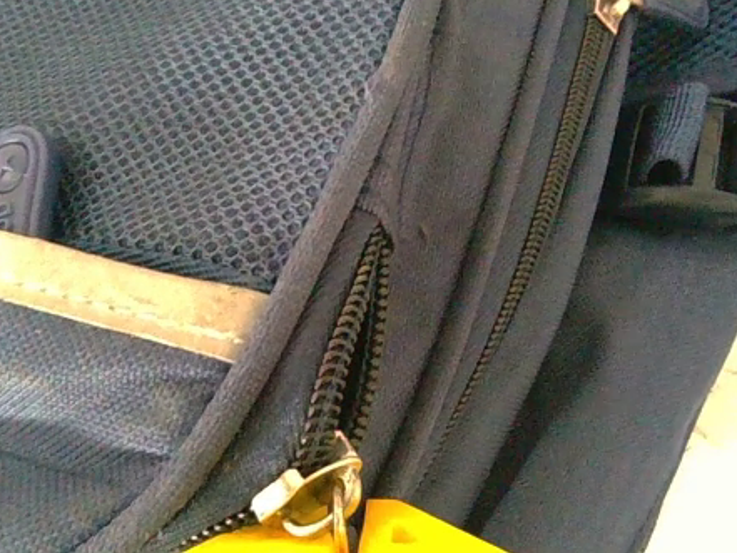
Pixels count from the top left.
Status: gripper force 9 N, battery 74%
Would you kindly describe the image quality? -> Somewhat grainy and soft
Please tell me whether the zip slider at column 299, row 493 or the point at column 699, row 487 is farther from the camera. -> the point at column 699, row 487
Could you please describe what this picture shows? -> It is a close-up of a dark fabric bag with mesh, a tan strip and two zips, one of them partly open, with bright yellow gripper tips at the bottom edge.
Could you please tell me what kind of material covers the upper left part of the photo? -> Dark mesh fabric
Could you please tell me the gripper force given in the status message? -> 9 N
